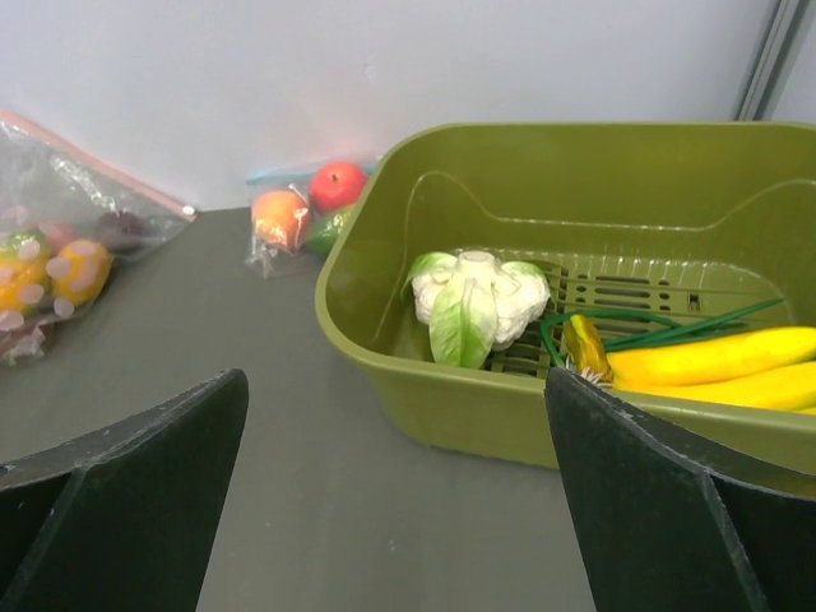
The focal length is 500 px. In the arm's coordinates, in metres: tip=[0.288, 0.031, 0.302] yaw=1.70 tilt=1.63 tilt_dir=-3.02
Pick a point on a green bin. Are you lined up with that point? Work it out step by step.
Green bin: at (684, 222)
Going straight down, the gripper lands at: (467, 609)
Gap right in the image ≈ 0.238 m
Gap up in the image ≈ 0.296 m
Image right, in the arm's axes = (cos(yaw), sin(yaw)) = (cos(1.70), sin(1.70)) = (-0.129, 0.992)
Image up, in the arm's axes = (-sin(yaw), cos(yaw)) = (-0.992, -0.129)
Move = gap right × image right + gap up × image up = 0.238 × (-0.129, 0.992) + 0.296 × (-0.992, -0.129) = (-0.324, 0.198) m
Goal = tip + move = (0.288, 0.031) + (-0.324, 0.198) = (-0.036, 0.229) m
Length of the move = √((-0.324)² + 0.198²) = 0.380 m
Lined up (within 0.02 m)? 0.380 ≥ 0.02, so no
